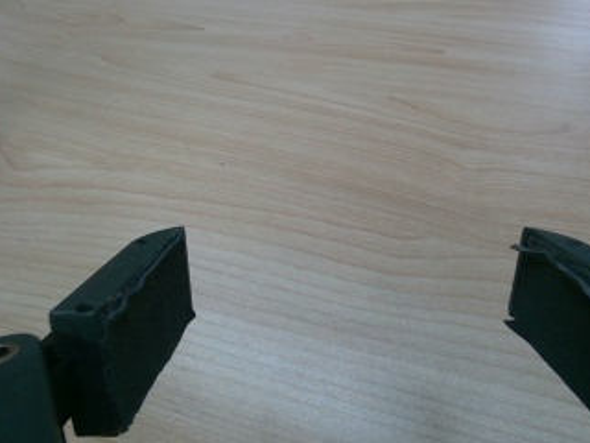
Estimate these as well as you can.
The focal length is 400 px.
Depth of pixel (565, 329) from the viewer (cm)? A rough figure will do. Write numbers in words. eight centimetres
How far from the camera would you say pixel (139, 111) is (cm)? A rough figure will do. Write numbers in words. twenty-five centimetres
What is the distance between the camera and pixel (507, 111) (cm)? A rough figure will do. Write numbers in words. twenty-two centimetres
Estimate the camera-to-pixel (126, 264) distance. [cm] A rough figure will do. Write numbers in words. eight centimetres
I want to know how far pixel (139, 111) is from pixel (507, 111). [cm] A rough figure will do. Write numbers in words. twenty-two centimetres
